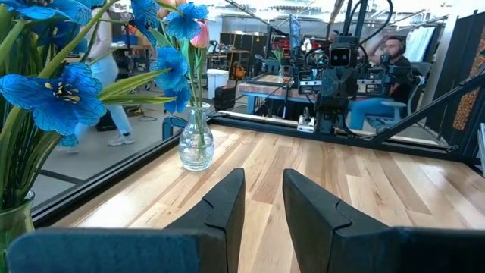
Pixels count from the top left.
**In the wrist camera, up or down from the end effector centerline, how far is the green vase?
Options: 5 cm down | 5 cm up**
5 cm down

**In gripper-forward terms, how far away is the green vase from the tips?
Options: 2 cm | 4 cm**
4 cm

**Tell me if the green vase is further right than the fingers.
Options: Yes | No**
No

